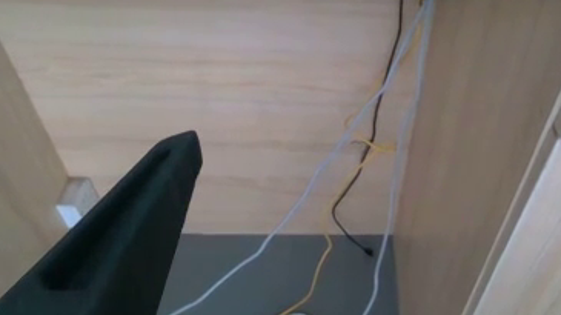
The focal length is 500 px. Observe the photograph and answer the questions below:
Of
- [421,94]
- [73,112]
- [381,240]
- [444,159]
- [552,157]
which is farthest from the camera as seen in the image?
[381,240]

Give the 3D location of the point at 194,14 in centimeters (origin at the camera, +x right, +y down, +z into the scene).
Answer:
(-14.3, -24.6, 92.7)

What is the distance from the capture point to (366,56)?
3.090 feet

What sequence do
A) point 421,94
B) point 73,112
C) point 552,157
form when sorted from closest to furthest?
point 552,157, point 421,94, point 73,112

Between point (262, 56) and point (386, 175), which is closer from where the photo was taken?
point (262, 56)

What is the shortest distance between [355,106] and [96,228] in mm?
951

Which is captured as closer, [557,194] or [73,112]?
[557,194]

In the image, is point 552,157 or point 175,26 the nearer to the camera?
point 552,157

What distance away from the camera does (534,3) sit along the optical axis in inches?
17.17

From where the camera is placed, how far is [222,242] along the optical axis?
1.36 metres

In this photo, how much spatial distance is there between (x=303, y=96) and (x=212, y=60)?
0.600 ft

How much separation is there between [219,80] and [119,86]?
0.20m

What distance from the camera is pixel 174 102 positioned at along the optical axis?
1074mm

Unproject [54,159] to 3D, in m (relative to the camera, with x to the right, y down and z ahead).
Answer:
(-0.470, 0.005, 1.182)

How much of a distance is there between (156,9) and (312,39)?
0.893 feet

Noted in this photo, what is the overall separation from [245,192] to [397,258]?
397 mm

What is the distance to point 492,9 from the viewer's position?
0.56 m

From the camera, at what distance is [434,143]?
0.83m

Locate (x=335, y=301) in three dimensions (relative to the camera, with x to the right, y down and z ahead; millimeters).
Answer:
(135, 345, 1210)

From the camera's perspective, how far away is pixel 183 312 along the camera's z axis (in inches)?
48.96

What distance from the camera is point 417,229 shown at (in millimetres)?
959

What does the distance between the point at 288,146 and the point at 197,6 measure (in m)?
0.35

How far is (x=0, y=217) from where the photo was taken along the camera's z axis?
3.324 ft
